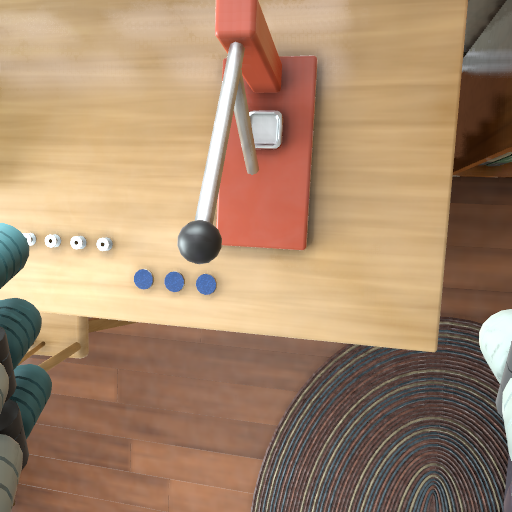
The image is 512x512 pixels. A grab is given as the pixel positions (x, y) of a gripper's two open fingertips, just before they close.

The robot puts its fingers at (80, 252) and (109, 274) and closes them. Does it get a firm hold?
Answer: No

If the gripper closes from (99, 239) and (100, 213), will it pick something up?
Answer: No

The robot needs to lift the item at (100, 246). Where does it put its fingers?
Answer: [[93, 244], [118, 244]]

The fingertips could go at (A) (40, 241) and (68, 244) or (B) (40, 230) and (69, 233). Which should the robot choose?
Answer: A

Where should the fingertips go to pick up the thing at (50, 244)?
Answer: [[53, 227], [55, 253]]

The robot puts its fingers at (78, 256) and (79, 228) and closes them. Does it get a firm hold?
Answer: Yes

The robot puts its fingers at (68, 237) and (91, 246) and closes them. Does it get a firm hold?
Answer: Yes

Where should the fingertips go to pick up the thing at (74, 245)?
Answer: [[78, 229], [81, 255]]

